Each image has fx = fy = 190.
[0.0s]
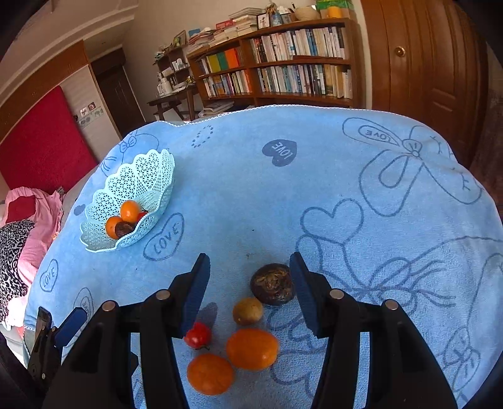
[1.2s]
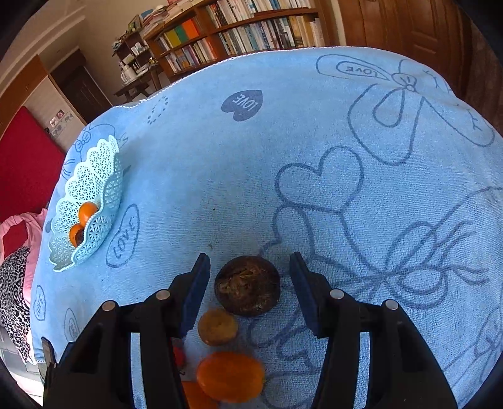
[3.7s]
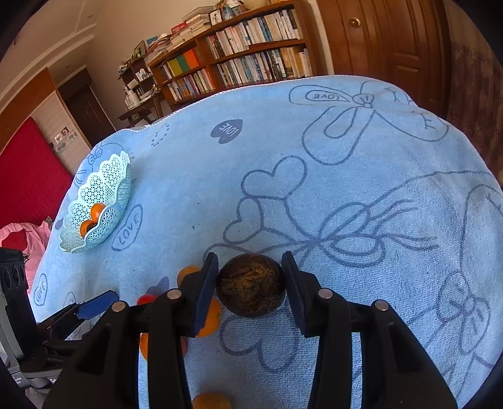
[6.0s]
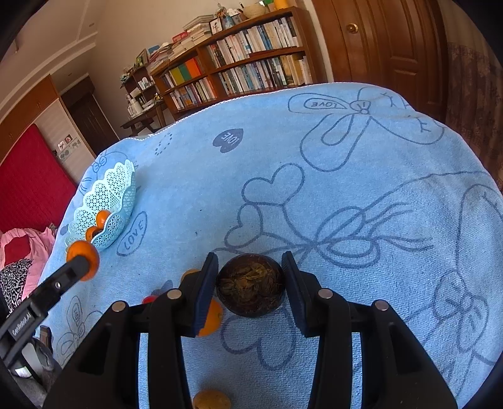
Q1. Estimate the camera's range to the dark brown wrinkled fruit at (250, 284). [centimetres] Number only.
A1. 10.3

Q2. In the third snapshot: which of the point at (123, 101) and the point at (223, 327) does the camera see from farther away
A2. point at (123, 101)

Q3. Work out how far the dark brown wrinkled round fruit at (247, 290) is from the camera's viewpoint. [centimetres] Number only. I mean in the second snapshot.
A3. 10.5

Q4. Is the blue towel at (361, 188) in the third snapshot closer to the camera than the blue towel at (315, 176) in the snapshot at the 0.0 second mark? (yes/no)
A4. Yes

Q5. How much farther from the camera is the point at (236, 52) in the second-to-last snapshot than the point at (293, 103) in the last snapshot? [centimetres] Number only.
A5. 65.7

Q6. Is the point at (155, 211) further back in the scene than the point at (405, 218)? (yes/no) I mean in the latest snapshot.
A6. Yes

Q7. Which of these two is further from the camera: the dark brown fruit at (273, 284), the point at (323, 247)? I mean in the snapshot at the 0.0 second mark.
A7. point at (323, 247)

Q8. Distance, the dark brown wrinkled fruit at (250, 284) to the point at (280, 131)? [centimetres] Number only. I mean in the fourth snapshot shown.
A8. 26.4

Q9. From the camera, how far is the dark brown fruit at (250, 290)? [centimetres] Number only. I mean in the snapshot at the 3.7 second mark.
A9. 10.1

